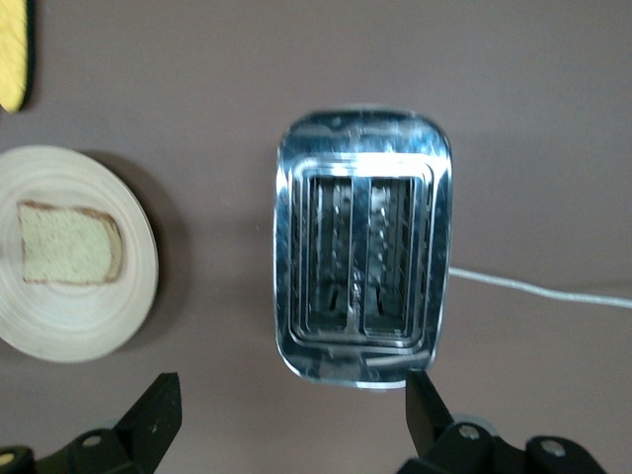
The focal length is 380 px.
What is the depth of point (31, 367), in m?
0.602
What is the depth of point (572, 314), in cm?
49.1
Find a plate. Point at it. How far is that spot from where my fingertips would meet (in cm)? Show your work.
Where the fingertips would meet: pixel (293, 377), depth ≈ 16.4 cm
Plate: pixel (53, 321), depth ≈ 56.1 cm
Forward = object depth - fingertip depth = 56.1 - 16.4 = 39.7 cm
Right of the fingertips ≈ -38.1 cm
Down from the fingertips ≈ 6.3 cm
Straight-line distance = sqrt(forward^2 + right^2 + down^2) = sqrt(39.7^2 + (-38.1)^2 + 6.3^2) = 55.4 cm
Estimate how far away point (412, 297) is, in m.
0.340
